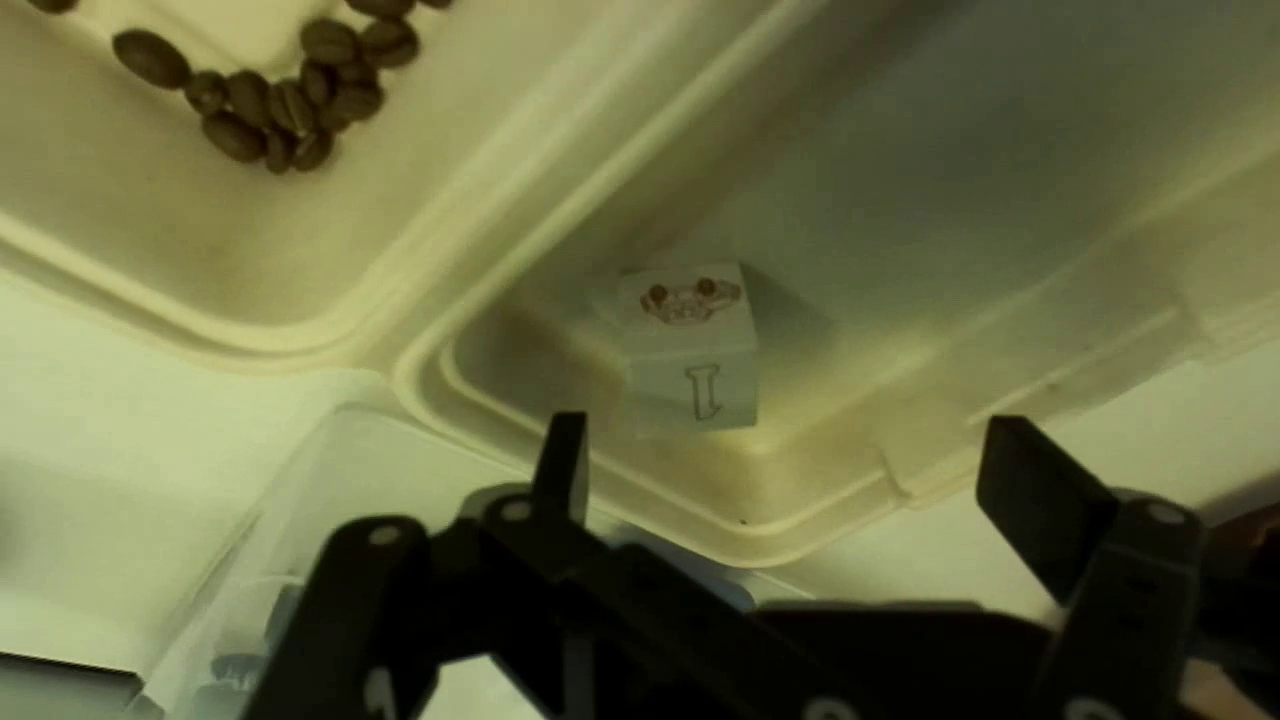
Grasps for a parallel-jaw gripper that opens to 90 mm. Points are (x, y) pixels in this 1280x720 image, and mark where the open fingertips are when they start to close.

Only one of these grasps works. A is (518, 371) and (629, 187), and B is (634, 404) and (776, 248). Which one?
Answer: B

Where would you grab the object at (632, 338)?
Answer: [[579, 334], [785, 317]]

